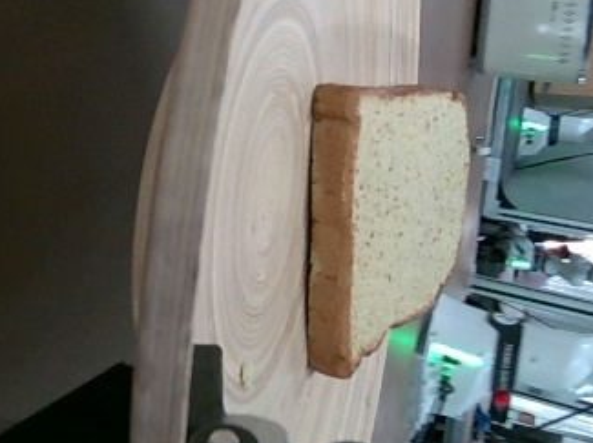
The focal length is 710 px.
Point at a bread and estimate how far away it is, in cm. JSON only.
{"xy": [391, 148], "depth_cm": 28.1}
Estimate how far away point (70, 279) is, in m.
0.27
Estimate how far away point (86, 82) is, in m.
0.26
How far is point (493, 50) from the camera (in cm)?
120.2
